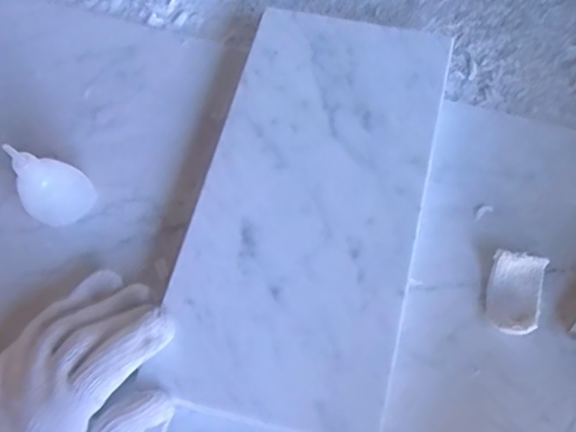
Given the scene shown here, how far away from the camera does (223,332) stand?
1.181ft

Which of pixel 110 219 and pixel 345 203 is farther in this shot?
pixel 110 219

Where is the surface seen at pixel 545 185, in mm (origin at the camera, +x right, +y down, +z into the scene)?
(189, -22, 415)

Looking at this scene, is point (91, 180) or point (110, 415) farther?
point (91, 180)

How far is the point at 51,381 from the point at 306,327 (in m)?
0.153

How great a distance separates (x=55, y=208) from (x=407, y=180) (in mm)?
245

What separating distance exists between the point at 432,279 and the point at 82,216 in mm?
259

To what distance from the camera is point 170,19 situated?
510mm

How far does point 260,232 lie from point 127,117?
0.162 metres

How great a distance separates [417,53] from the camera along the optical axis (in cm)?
43.2

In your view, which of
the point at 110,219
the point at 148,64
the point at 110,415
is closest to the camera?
the point at 110,415

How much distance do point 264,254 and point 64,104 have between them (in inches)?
8.83

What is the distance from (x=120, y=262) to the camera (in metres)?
0.410

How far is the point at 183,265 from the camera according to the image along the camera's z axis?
0.381 metres

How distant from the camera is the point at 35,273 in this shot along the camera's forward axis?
416 mm

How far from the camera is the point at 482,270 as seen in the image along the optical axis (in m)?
0.391

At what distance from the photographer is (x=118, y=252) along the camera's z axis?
41.4 cm

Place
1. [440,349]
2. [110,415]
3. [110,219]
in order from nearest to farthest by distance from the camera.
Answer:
[110,415], [440,349], [110,219]

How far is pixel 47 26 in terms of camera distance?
51.0 centimetres

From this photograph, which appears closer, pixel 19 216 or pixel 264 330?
pixel 264 330

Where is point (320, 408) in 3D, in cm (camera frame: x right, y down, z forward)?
(1.9, 11.4, 34.0)

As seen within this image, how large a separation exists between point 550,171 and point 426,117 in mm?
103

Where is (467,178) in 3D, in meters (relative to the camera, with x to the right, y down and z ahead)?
(0.133, -0.028, 0.420)
